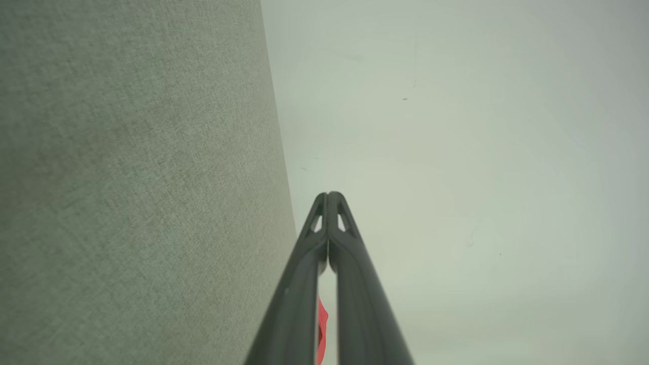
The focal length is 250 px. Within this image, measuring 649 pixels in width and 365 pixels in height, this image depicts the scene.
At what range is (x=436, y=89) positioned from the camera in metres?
0.402

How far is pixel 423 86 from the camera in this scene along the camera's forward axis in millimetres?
404

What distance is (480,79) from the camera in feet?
1.274

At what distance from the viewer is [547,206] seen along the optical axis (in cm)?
45.4

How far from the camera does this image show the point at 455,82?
15.52 inches

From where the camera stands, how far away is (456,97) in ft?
1.311

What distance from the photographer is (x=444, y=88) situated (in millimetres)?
399

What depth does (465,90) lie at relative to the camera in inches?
15.56
